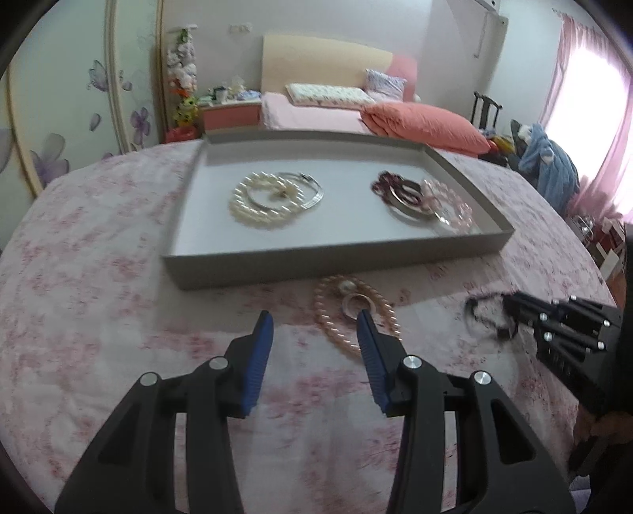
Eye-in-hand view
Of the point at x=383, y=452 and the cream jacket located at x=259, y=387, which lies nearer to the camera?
Not in view.
